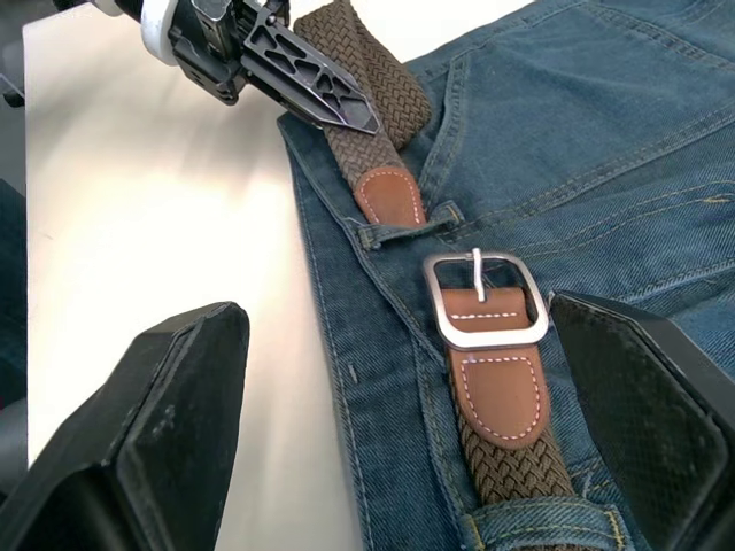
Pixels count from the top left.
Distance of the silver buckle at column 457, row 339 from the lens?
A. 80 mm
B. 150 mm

B.

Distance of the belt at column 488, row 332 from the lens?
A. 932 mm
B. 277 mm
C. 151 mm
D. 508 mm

C.

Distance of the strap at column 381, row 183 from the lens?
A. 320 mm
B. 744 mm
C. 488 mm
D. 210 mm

D.

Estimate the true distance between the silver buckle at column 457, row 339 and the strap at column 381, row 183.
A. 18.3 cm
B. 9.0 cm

B.

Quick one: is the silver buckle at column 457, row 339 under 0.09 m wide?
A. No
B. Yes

B.

